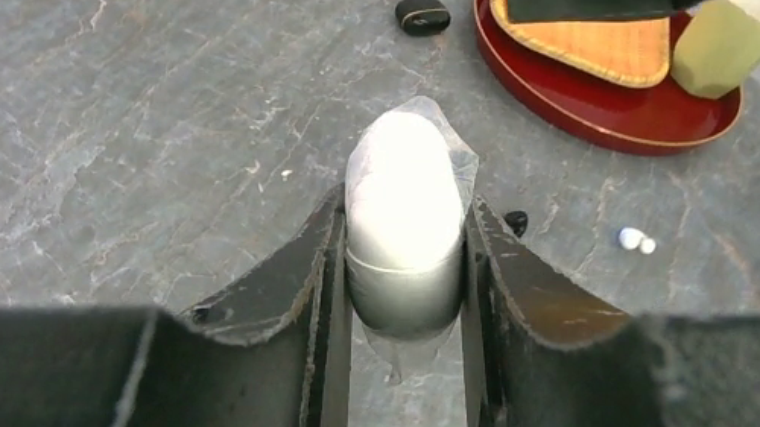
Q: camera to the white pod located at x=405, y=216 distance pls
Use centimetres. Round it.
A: Around 12 centimetres.
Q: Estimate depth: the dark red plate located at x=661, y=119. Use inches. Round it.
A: About 23 inches.
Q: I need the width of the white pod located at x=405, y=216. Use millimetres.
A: It's about 22 millimetres across.
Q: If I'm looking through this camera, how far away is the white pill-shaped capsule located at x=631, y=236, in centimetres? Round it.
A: Its depth is about 48 centimetres.
